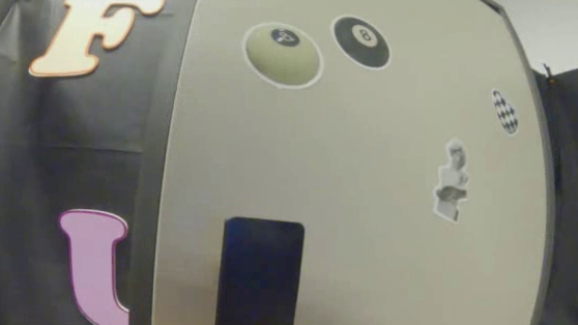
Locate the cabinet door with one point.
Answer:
[348, 194]

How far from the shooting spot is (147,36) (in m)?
0.687

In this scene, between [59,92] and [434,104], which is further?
[59,92]

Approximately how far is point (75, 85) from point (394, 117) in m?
0.687

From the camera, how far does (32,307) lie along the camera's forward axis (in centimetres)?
46.2

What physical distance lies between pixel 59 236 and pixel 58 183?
120 millimetres

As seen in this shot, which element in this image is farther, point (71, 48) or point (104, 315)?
point (71, 48)

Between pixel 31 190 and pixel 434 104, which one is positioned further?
pixel 31 190

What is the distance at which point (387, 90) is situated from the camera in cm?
21.3

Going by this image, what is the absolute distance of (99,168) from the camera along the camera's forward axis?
576 mm

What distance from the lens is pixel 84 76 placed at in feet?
2.074

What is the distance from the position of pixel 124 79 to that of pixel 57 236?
39.3 cm

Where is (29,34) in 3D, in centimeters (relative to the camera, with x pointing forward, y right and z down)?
(65.0, -65.3, -44.5)

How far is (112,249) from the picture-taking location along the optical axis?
52.5 cm

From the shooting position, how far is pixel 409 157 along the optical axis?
0.206 m

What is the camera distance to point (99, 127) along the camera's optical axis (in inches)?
23.69

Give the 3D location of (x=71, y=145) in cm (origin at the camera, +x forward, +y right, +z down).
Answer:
(58.1, -42.5, -6.0)

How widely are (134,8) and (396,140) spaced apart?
80.4 centimetres
